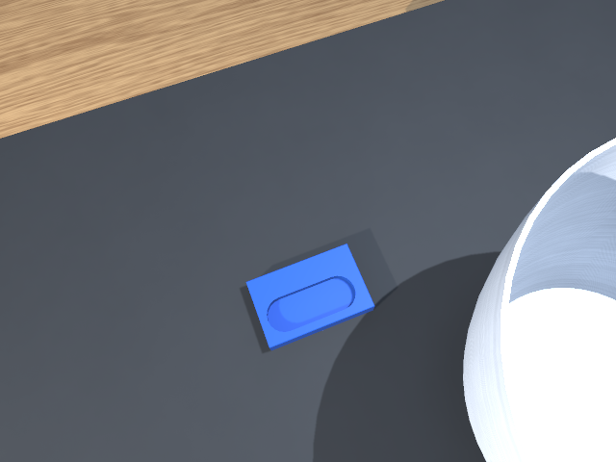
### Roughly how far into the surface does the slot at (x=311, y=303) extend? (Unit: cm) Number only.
0.7

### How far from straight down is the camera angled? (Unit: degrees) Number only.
21

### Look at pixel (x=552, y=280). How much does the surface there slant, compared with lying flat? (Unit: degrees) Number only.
72

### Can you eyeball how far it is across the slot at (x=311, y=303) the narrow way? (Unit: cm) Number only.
2.9

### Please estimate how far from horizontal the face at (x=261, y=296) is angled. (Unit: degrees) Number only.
0

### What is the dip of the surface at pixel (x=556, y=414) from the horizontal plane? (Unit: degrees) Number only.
0

